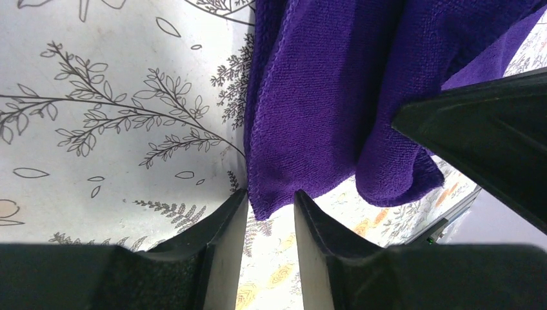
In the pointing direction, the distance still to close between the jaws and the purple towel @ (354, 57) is 5 centimeters.
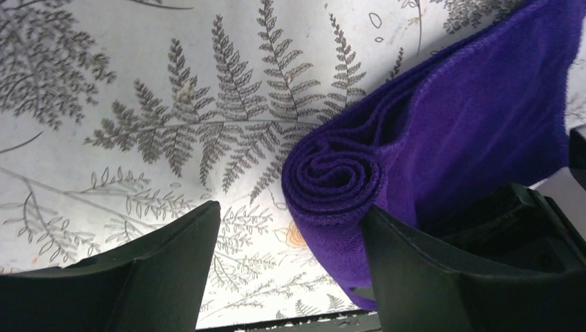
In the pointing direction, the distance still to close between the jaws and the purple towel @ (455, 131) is 5 centimeters.
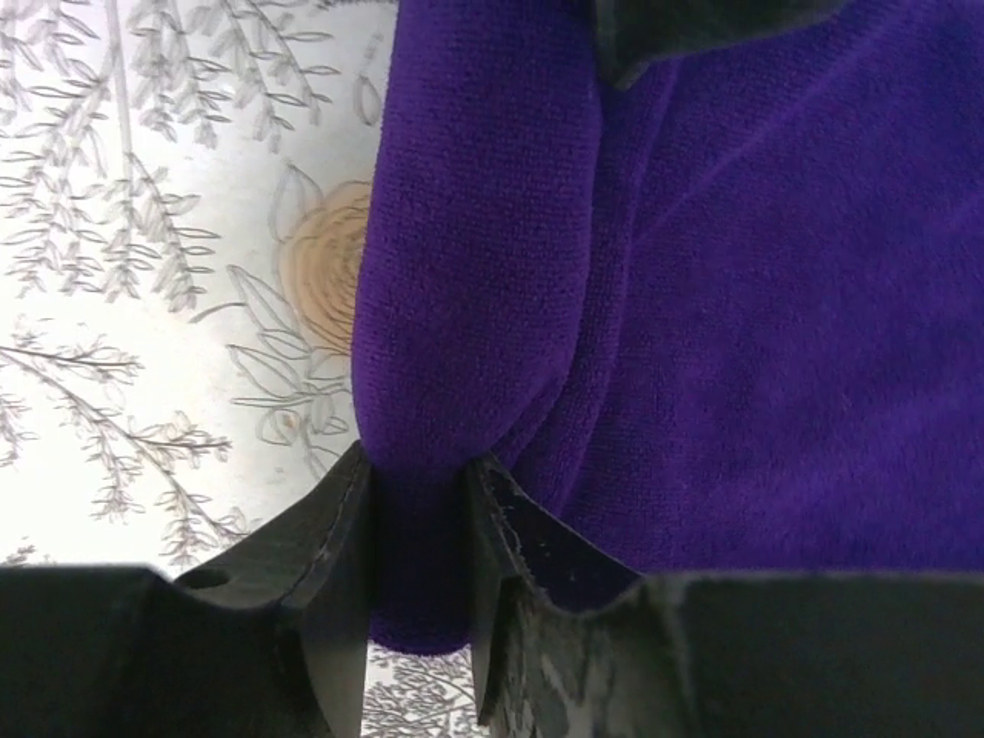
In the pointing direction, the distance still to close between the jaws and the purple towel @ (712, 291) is 3 centimeters.
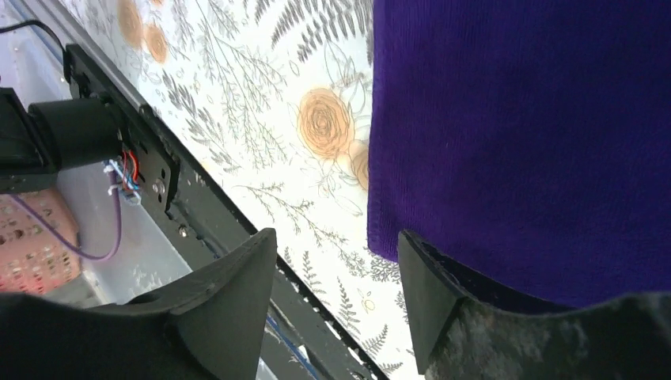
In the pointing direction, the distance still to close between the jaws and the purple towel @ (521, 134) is 2 centimeters.
